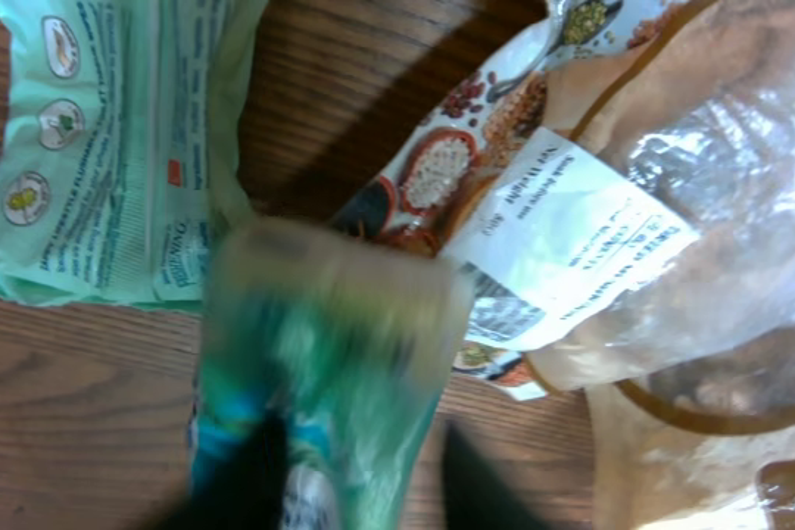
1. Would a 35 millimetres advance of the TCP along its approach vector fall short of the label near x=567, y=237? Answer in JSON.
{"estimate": false}
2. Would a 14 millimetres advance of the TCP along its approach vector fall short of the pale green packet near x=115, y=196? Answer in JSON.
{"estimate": true}
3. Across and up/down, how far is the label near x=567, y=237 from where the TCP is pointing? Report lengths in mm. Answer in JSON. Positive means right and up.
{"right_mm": 43, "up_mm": 35}
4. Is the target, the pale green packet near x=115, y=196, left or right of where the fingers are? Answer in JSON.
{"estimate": "left"}
